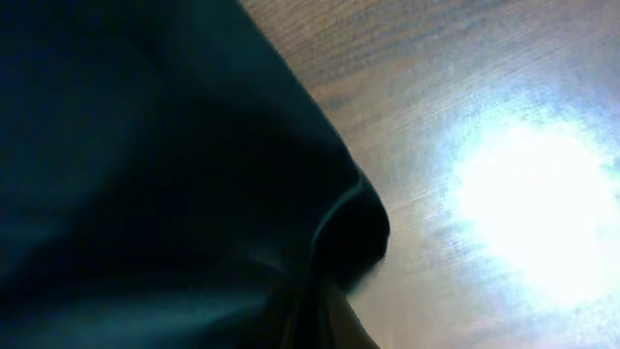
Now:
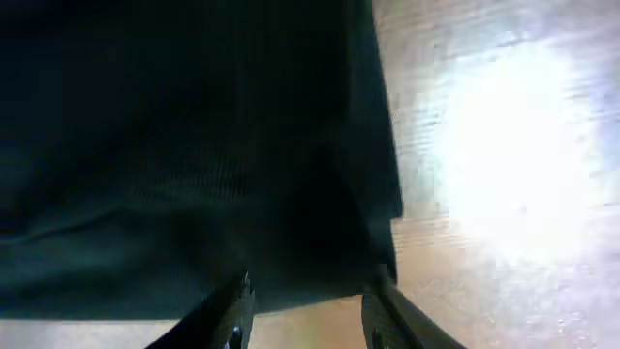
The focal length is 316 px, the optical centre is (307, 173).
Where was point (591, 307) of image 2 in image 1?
[461, 275]
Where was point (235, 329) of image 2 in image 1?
on the gripper
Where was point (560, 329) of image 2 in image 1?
[458, 298]
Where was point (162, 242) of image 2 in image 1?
[205, 273]
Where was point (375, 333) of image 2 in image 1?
on the gripper
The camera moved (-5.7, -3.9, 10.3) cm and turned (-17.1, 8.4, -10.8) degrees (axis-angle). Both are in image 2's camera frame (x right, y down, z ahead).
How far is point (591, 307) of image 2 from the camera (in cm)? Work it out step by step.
In image 1: (461, 275)
Lens distortion: small
Corrected for the turn = (461, 275) rotated by (17.1, -8.4, 10.8) degrees = (390, 195)
Shift in x = 390 − 591 = -201 px
Pixels from centre = 390 − 307 = 83 px
Depth = (focal length × move right − pixels from centre × move ahead) ÷ shift = (316 × (-5.7) − 83 × 10.3) ÷ (-201) = (-1801.2 − 854.9) ÷ (-201) = -2656.1 ÷ (-201) = 13.2 cm
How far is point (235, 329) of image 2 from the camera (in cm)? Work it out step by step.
In image 1: it moves with the camera, so can't triangulate
Depth ≈ 8.2 cm
